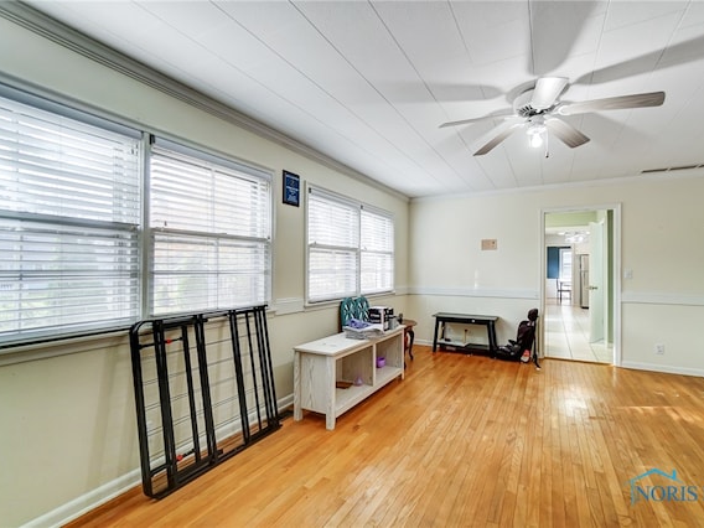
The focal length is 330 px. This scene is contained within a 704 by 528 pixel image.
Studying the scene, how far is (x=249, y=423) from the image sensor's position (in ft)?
8.95

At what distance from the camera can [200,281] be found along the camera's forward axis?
243 centimetres

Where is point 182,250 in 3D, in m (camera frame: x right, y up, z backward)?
(-1.16, 0.09, -2.32)

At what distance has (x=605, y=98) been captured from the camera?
6.61 feet

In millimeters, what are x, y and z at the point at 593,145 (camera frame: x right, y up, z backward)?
(2384, 1167, -3151)

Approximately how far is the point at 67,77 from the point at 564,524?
342 centimetres

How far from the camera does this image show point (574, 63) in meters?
1.85

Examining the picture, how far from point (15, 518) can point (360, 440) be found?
6.11ft

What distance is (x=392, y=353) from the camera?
3.93 m

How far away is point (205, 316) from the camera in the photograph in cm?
230

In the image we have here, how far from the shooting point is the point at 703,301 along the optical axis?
3823 millimetres

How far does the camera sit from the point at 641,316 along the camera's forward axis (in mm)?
4118

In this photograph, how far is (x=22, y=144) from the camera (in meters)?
1.64

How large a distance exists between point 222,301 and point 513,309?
416 centimetres

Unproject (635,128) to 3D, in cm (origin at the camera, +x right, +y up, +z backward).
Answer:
(243, 116, -272)

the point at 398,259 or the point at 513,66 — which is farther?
the point at 398,259

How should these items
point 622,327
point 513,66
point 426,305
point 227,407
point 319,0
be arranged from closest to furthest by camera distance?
point 319,0, point 513,66, point 227,407, point 622,327, point 426,305

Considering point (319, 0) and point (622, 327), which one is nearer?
point (319, 0)

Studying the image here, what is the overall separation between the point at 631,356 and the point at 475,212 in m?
2.83

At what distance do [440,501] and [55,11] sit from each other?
318 centimetres

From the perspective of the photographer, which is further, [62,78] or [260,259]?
[260,259]

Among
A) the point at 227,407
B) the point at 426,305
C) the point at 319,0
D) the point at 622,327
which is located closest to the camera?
the point at 319,0

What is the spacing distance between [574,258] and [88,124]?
13128 mm
